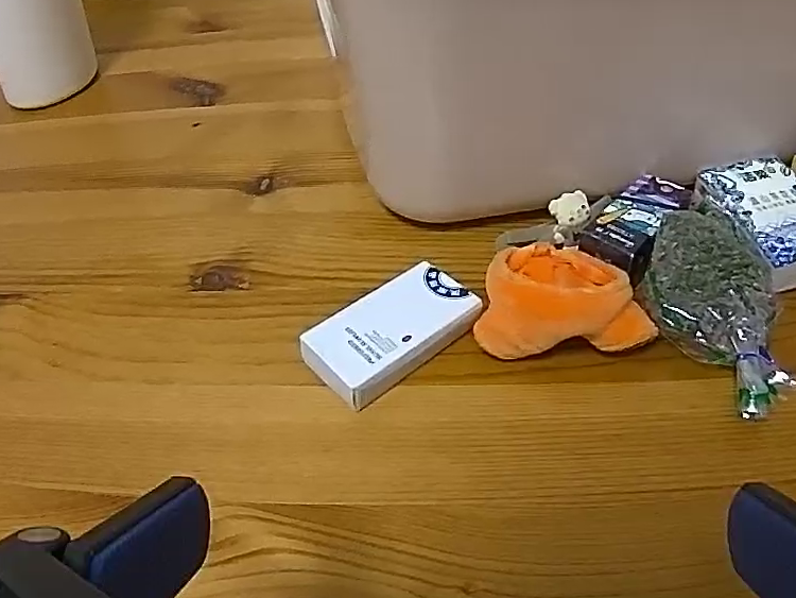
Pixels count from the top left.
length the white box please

Approx. 0.062 metres.

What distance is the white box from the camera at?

Approx. 0.273 metres.

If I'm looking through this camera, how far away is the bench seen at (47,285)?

Approx. 0.312 metres.

